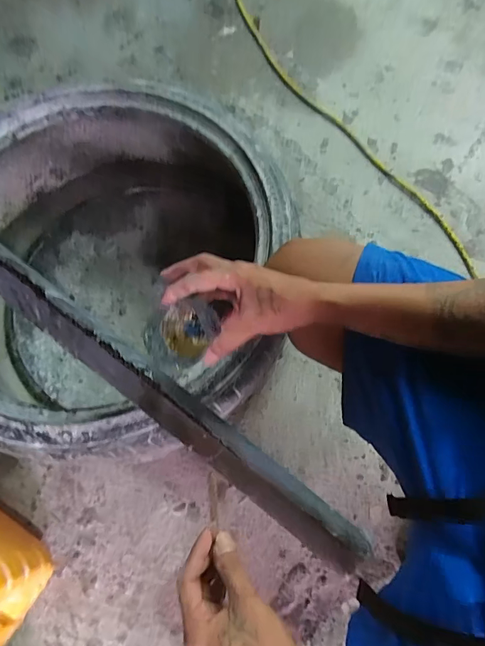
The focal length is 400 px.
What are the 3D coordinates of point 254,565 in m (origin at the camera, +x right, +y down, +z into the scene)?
(0.023, 0.426, 0.661)

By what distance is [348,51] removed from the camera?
3.223 feet

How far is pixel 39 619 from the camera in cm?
66.4

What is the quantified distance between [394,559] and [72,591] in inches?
22.01

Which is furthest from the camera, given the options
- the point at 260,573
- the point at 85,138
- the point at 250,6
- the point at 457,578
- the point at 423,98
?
the point at 250,6

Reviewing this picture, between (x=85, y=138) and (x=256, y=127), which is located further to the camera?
(x=256, y=127)

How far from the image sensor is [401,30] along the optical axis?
1013 mm

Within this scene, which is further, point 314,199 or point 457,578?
point 314,199

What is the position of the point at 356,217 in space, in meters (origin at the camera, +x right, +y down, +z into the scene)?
(0.253, -0.224, 0.876)

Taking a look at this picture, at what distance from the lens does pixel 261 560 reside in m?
0.66

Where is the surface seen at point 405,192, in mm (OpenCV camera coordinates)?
(359, -278, 875)

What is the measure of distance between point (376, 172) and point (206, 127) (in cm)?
42.2

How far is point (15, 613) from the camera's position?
0.62 m

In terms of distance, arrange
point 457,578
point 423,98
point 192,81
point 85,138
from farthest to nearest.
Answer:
point 192,81 > point 423,98 > point 85,138 > point 457,578

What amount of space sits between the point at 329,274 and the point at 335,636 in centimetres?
60.1

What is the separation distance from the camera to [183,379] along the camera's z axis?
527 millimetres

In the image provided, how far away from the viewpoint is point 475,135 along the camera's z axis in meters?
0.90

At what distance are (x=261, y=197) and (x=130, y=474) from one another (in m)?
0.54

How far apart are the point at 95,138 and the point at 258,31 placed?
510mm

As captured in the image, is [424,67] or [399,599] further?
[424,67]

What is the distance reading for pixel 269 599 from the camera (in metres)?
0.64

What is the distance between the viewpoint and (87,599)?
0.67 m

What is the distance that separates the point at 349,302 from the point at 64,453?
0.41 m
